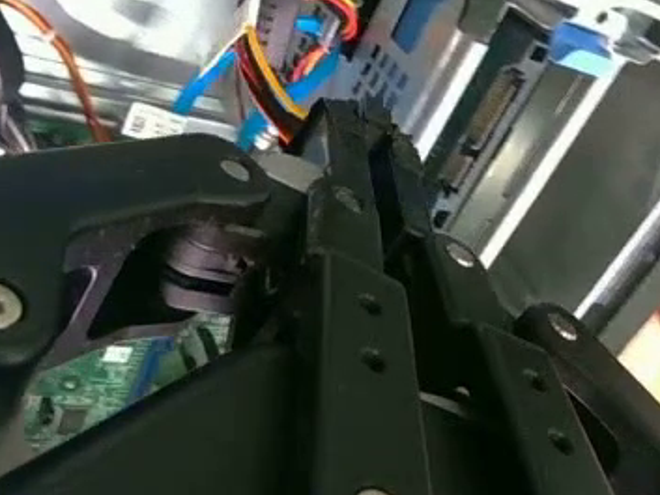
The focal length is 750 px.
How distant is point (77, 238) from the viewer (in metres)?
0.084

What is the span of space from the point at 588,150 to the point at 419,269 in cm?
16.9

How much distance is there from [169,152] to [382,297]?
38 mm

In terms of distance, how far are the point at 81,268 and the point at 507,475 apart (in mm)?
57

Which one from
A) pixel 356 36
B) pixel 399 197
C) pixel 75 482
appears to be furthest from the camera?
pixel 356 36

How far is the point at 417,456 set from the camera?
7.3 cm

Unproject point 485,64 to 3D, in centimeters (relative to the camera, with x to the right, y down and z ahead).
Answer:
(4.1, -4.9, 19.5)

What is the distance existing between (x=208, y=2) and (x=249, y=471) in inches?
10.62

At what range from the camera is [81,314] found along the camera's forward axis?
9.5cm

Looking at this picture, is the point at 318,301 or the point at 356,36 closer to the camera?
the point at 318,301

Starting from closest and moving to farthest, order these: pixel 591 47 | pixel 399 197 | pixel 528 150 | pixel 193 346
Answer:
pixel 399 197, pixel 591 47, pixel 528 150, pixel 193 346

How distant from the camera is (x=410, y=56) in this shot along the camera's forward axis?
0.702ft

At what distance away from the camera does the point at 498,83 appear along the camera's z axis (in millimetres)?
196

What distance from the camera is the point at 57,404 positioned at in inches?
15.96

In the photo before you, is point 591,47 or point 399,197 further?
point 591,47

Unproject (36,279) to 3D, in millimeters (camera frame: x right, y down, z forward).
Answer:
(-30, 3, 75)

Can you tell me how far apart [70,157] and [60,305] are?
0.087ft

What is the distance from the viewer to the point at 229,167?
11.3 centimetres

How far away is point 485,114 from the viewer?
201 millimetres

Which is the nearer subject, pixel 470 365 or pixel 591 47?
pixel 470 365

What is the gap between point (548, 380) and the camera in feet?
0.318

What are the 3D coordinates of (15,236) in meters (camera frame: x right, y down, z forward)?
(-0.033, -0.001, 0.078)

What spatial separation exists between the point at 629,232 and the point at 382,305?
16.9 centimetres
